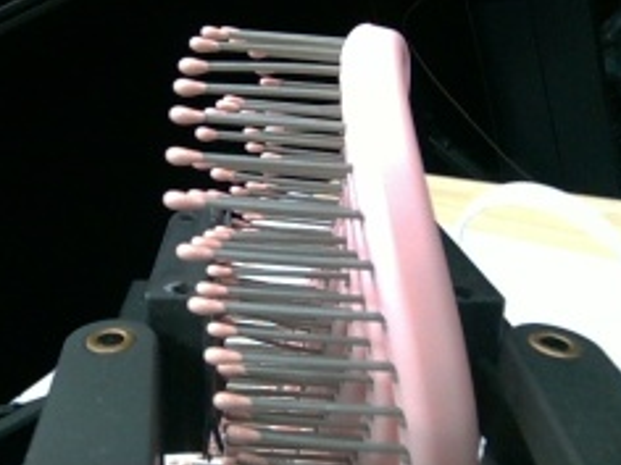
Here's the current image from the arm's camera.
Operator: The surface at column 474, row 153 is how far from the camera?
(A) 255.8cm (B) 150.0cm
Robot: (B)
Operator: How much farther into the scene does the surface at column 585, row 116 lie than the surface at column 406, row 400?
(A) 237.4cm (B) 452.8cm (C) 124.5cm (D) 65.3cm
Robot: (C)
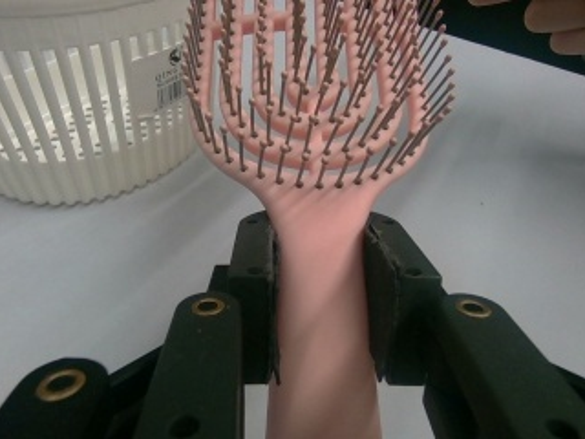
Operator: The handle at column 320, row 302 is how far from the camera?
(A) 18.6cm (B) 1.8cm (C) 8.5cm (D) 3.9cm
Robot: (C)
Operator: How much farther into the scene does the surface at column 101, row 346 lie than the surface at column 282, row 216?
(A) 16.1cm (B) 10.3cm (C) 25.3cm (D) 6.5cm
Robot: (D)
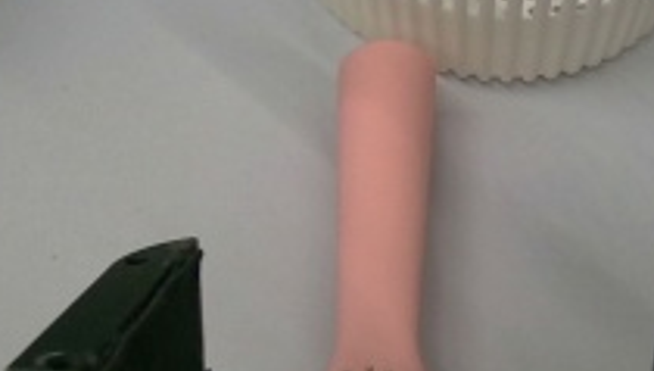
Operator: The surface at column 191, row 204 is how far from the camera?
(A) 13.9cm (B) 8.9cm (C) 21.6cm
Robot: (C)
